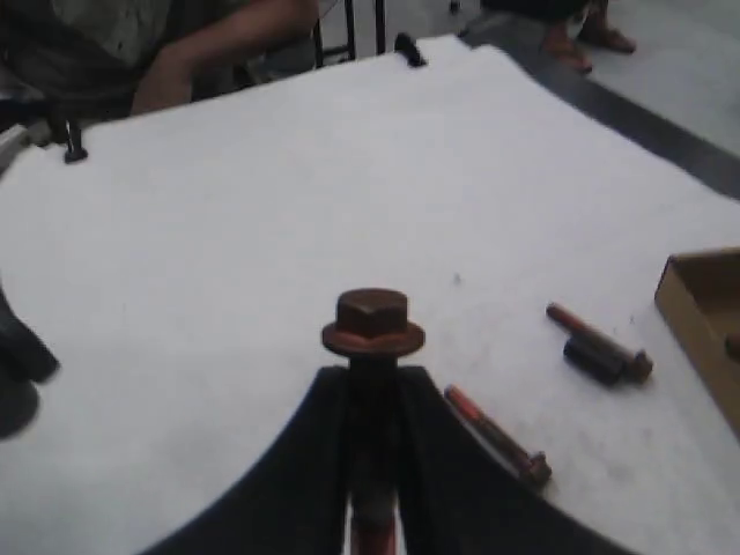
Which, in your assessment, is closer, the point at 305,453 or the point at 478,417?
the point at 305,453

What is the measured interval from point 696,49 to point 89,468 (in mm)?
2824

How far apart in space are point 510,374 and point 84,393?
0.276m

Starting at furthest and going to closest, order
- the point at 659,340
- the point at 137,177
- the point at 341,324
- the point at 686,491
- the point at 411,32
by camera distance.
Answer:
the point at 411,32, the point at 137,177, the point at 659,340, the point at 686,491, the point at 341,324

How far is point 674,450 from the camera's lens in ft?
1.066

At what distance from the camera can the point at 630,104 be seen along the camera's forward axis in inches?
24.36

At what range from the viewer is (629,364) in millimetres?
351

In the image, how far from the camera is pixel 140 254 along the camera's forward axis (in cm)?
46.8

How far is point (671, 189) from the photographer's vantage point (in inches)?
19.81

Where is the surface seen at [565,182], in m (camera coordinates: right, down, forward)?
(0.178, -0.064, 0.518)

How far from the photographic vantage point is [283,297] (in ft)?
1.395

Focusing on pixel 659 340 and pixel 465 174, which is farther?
pixel 465 174

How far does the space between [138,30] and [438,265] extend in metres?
0.499

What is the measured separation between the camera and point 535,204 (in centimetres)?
49.5

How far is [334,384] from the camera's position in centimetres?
10.5

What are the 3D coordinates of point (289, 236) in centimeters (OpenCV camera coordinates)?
(-6.8, -1.4, 47.7)

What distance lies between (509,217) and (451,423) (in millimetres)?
410

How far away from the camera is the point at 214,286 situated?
43.7 cm

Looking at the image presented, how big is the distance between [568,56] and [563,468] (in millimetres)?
2362

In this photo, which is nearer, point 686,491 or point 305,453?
point 305,453

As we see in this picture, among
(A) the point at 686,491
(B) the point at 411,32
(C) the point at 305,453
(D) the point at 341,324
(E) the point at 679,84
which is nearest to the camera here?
(C) the point at 305,453

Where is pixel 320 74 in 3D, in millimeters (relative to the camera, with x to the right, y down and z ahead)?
(-62, -221, 703)

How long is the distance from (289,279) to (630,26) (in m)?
2.776
